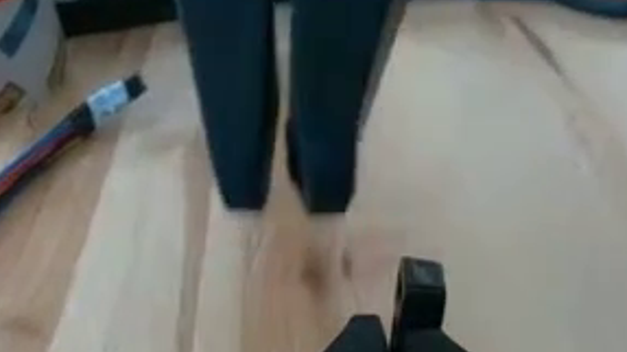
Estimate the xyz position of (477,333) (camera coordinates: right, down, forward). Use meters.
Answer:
(0.044, 0.042, 0.187)

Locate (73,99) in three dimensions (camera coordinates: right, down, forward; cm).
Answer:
(-11.4, -3.6, 33.9)

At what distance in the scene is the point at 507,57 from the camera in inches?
12.32

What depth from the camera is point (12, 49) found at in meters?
0.33

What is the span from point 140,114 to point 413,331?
24.2 cm

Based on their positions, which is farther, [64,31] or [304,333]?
[64,31]

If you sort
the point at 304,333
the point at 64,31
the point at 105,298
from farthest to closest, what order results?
the point at 64,31
the point at 105,298
the point at 304,333

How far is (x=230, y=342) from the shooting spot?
7.70 inches

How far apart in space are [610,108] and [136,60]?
0.23m

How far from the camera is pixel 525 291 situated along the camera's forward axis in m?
0.20

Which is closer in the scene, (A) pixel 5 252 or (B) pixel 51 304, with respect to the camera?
(B) pixel 51 304

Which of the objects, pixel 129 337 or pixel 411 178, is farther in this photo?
pixel 411 178

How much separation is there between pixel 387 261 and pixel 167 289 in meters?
0.07

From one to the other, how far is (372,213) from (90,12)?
236mm

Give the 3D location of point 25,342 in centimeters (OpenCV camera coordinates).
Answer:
(-8.6, 4.9, 20.7)

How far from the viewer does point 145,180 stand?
0.27m

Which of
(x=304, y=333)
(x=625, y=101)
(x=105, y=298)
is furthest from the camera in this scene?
(x=625, y=101)

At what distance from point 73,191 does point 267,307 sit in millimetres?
108

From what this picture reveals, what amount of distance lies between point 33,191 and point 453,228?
6.39 inches

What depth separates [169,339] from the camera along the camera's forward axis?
0.20 metres

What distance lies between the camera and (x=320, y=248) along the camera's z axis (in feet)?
0.73

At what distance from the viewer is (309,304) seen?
0.20 m

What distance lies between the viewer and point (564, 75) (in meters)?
0.29
